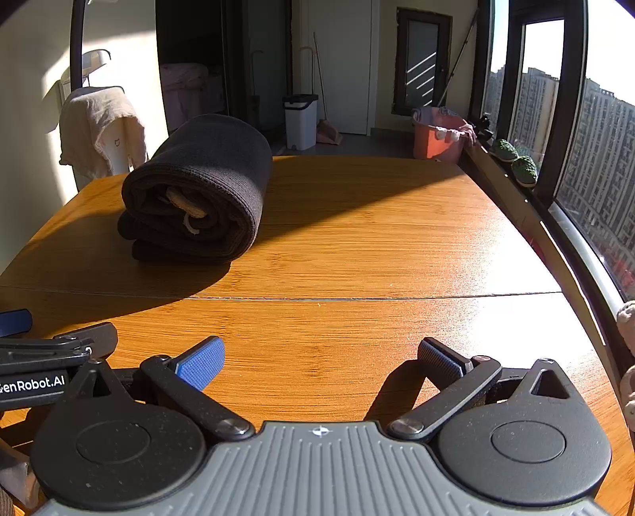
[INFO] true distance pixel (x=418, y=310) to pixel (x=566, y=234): 103.3 cm
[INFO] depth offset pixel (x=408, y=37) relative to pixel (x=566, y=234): 97.3 cm
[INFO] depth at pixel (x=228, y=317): 17.3 cm
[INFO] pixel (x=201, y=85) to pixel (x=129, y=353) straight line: 228.2 cm
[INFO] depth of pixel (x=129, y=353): 14.7 cm
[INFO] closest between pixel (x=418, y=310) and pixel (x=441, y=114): pixel (x=418, y=310)
